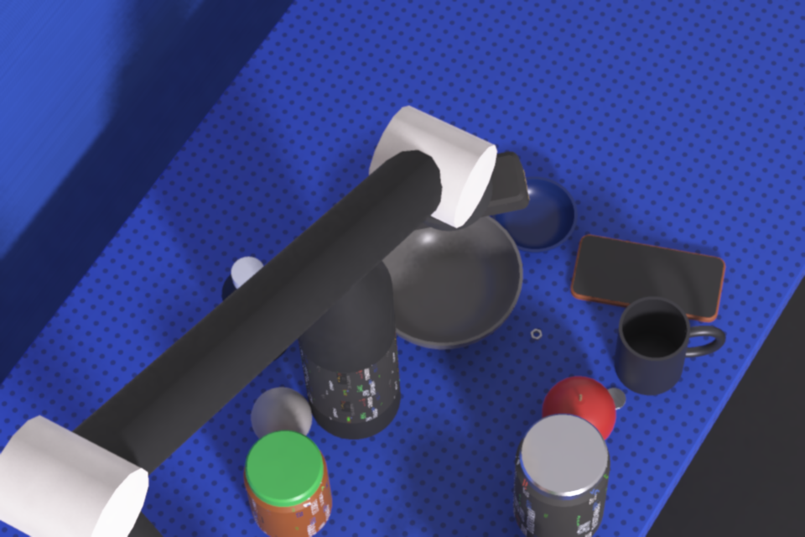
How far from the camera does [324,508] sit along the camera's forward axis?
2.028 metres

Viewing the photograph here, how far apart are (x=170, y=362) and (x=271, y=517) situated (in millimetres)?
722

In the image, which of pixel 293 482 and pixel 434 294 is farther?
pixel 434 294

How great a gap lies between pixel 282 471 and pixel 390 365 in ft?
0.446

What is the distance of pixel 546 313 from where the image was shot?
2.152 m

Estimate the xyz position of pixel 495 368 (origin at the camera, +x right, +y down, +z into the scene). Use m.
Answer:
(0.089, 0.096, 2.127)

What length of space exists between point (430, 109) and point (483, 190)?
720 millimetres

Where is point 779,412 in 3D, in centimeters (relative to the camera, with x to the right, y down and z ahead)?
(47.5, 18.1, 280.7)

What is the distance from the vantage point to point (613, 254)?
216.9 cm

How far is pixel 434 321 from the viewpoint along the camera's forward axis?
2.147 m

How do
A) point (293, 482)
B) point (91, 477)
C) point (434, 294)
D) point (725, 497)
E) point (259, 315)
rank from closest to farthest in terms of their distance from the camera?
point (91, 477) → point (259, 315) → point (293, 482) → point (434, 294) → point (725, 497)

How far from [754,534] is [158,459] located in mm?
1591

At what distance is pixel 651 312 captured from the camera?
2.093 meters

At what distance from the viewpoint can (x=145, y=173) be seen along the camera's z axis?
8.130ft

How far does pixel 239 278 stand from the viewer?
202.0 centimetres

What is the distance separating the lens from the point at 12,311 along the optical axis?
7.694ft

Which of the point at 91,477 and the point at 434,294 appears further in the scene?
the point at 434,294
